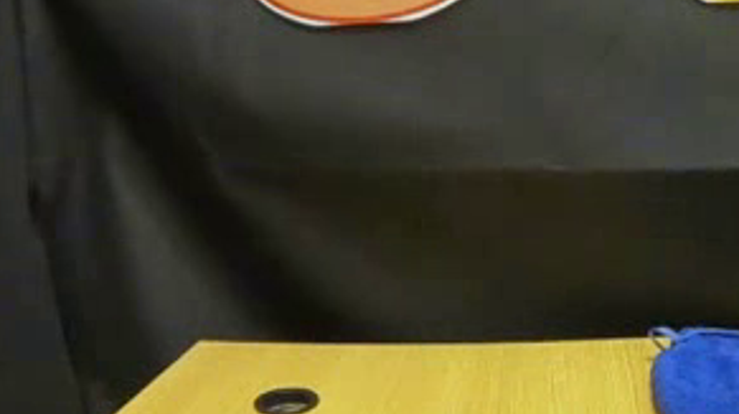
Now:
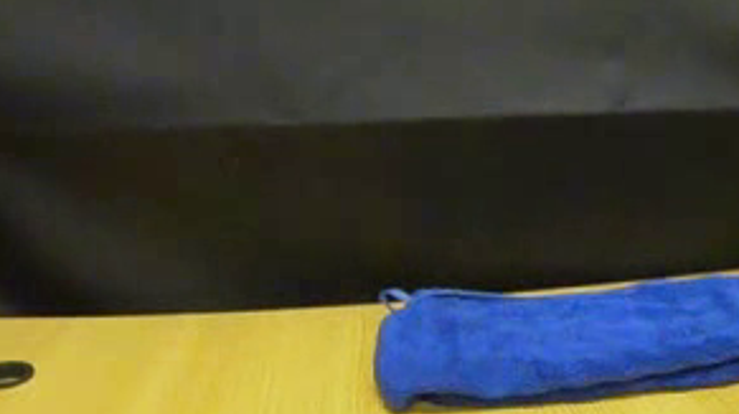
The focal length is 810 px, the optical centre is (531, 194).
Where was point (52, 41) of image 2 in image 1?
[327, 82]
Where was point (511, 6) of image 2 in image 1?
out of view
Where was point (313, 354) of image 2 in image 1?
[591, 386]
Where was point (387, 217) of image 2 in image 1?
[657, 257]
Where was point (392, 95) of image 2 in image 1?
[668, 144]
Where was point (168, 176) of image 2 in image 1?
[448, 213]
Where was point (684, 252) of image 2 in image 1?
out of view
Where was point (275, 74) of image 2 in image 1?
[556, 121]
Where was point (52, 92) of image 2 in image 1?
[330, 130]
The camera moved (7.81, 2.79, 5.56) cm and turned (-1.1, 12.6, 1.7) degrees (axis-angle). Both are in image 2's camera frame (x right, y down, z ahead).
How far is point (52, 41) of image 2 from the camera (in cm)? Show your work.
Same point in image 1: (327, 82)
Lens distortion: too large to triangulate
Depth: about 62.4 cm
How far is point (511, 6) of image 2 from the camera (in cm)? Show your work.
Same point in image 1: out of view, so can't triangulate
Depth: about 67.0 cm
